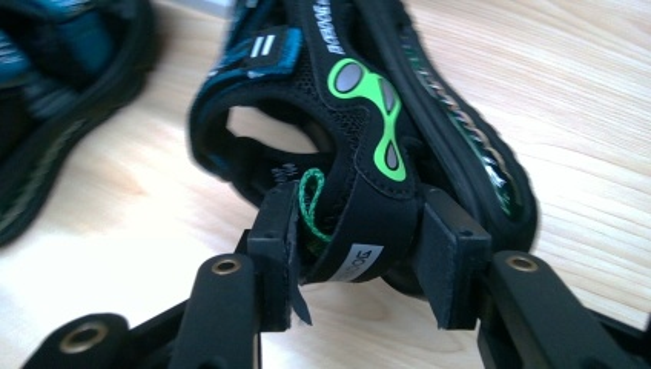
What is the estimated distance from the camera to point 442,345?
0.546 ft

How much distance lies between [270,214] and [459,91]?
0.172 m

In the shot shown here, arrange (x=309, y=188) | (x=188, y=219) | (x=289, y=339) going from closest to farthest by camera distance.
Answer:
(x=309, y=188) < (x=289, y=339) < (x=188, y=219)

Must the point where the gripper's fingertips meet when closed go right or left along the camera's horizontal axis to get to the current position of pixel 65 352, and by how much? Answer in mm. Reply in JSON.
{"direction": "left", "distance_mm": 49}

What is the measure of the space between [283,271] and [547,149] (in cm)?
18.9

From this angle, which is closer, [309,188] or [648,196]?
[309,188]

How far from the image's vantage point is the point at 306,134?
20.2cm

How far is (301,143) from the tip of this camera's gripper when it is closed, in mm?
98

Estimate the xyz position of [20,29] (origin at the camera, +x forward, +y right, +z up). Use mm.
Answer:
(166, -152, 77)

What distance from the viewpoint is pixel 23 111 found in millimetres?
170

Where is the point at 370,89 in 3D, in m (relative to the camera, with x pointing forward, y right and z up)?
(0.089, 0.012, 0.025)

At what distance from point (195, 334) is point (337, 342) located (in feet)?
0.439

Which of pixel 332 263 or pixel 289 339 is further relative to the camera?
pixel 289 339

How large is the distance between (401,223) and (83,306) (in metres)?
0.188

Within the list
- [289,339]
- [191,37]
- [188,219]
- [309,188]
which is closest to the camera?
[309,188]

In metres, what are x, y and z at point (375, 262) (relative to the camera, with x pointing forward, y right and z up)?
(0.087, 0.013, -0.020)

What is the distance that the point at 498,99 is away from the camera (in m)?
0.205

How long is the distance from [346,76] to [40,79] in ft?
0.592

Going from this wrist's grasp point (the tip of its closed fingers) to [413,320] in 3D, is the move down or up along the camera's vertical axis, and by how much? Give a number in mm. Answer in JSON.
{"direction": "down", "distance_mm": 63}

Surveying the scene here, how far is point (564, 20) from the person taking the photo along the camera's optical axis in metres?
0.218

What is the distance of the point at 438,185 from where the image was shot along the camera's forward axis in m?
0.095

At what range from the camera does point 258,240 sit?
0.071 meters

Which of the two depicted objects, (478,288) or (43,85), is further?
(43,85)

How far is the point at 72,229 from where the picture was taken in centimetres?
19.4

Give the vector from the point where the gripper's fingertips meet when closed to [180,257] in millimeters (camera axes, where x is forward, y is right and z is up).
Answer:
(74, -90, -35)

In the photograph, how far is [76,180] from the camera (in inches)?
8.02

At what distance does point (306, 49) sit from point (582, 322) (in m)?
0.086
